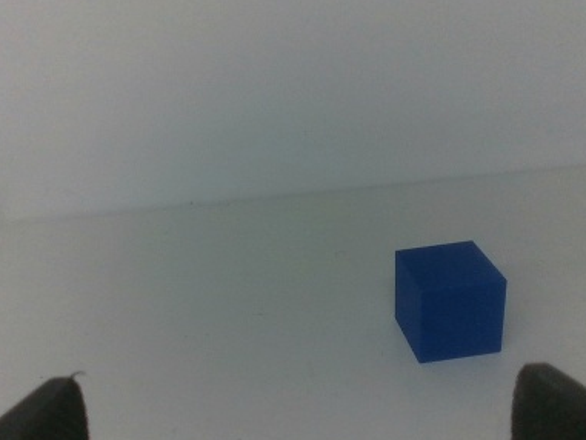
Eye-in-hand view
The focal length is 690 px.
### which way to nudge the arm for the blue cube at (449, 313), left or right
The answer is right.

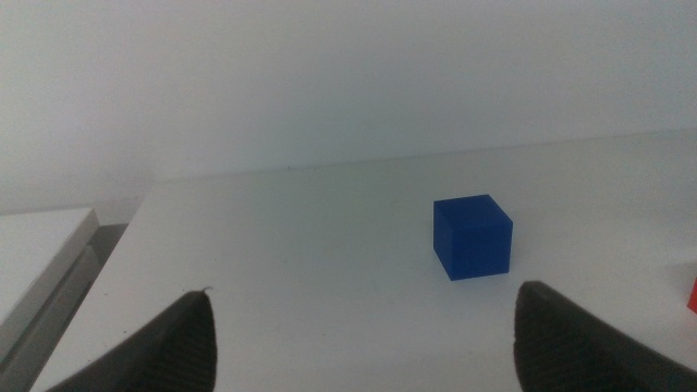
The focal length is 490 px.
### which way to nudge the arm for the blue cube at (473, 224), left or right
The answer is right.

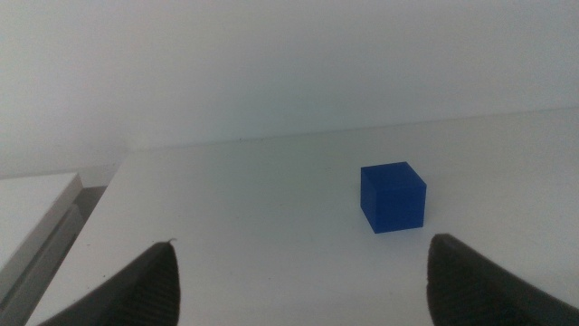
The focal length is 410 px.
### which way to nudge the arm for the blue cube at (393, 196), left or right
The answer is right.

